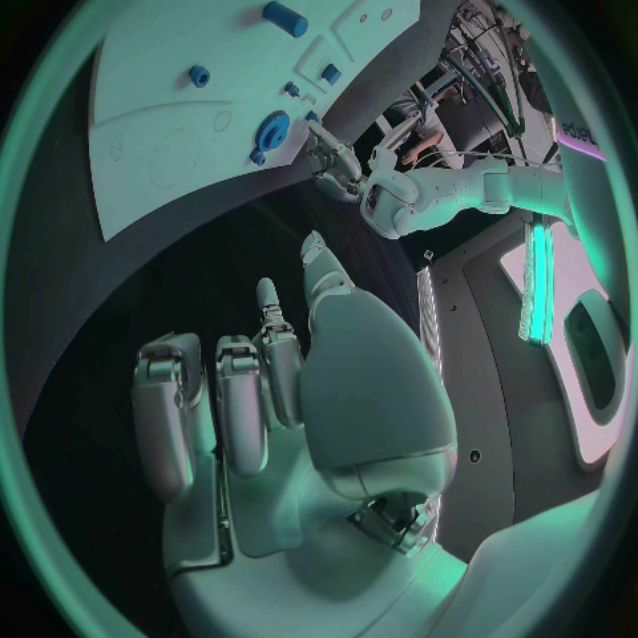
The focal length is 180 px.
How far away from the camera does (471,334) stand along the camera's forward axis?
1.310 m

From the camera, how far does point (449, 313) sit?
1.624 metres

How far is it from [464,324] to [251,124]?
2.022 metres

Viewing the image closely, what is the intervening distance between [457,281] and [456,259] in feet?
1.232

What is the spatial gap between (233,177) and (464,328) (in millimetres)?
1996

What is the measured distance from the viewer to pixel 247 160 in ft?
0.774

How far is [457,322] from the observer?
1.488 metres

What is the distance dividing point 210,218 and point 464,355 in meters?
1.876

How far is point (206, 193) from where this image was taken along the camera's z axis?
227 millimetres

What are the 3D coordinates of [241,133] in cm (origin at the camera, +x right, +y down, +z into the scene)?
(-9.7, -19.7, 17.6)

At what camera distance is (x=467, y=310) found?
1.470 meters

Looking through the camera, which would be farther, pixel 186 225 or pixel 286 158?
pixel 286 158

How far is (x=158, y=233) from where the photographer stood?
0.615 ft

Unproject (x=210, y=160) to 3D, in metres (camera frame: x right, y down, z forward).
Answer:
(-0.133, -0.164, 0.172)

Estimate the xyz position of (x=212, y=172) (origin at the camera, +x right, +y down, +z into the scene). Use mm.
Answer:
(-142, -163, 192)

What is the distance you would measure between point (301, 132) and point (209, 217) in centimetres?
22.3

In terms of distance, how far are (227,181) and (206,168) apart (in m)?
0.079

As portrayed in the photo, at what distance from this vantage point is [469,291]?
154.7cm

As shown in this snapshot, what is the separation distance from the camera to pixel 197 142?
0.134m
